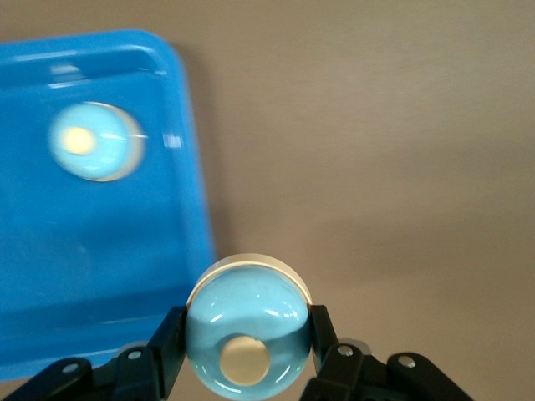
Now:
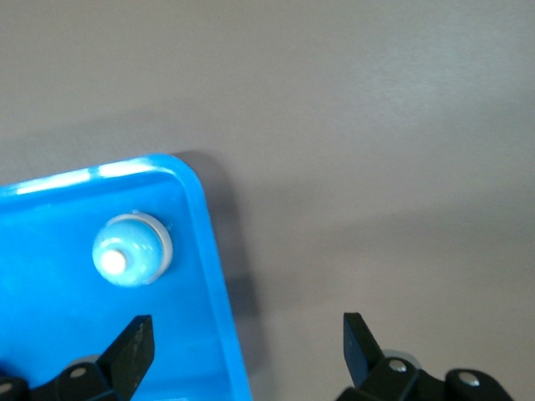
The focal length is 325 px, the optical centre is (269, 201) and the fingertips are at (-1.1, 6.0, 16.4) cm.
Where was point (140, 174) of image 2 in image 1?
[118, 52]
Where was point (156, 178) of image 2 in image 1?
[134, 60]
